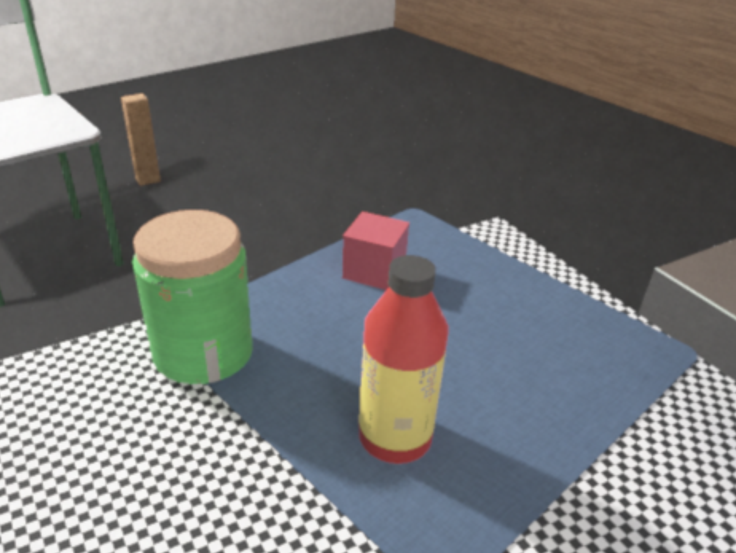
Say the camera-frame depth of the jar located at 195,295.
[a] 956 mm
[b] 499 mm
[b] 499 mm
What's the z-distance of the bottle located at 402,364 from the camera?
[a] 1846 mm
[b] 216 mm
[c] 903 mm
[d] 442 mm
[d] 442 mm
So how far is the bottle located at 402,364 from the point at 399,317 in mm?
32 mm
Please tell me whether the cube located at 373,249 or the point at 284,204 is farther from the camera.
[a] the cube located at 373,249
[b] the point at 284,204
[b] the point at 284,204
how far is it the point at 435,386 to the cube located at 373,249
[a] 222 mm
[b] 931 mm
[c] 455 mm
[a] 222 mm
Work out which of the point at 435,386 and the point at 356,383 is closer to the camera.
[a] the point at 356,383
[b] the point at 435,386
[b] the point at 435,386
